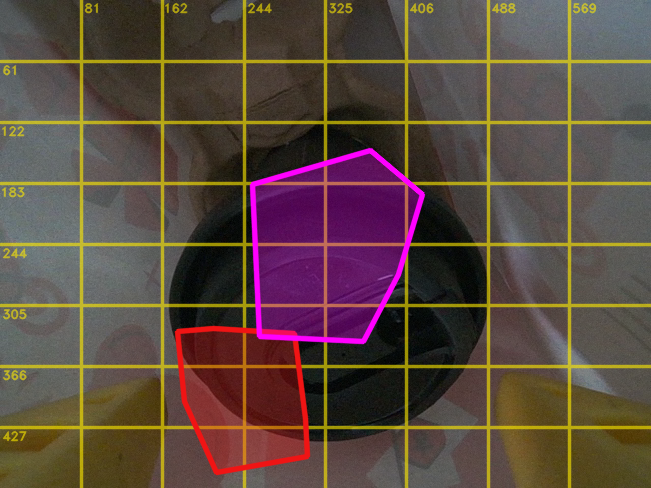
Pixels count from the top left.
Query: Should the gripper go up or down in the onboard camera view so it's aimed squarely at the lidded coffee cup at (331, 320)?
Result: Head up to aim at the lidded coffee cup at (331, 320).
